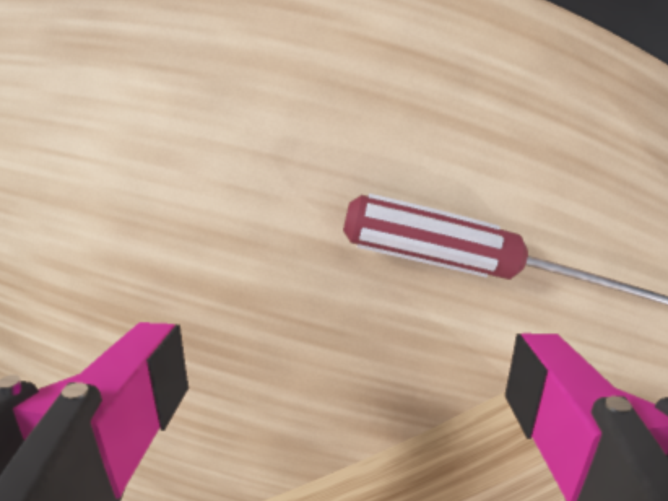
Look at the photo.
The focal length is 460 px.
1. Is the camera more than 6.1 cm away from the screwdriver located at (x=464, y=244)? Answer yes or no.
Yes
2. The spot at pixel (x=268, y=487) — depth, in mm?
That's 168 mm.
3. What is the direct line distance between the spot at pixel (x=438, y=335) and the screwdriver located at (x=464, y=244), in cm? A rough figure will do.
Just about 4 cm.
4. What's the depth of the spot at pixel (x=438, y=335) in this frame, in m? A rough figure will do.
That's 0.15 m.
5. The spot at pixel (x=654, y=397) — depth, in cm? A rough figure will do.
Its depth is about 15 cm.
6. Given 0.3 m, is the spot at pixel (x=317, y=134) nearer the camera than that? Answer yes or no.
Yes
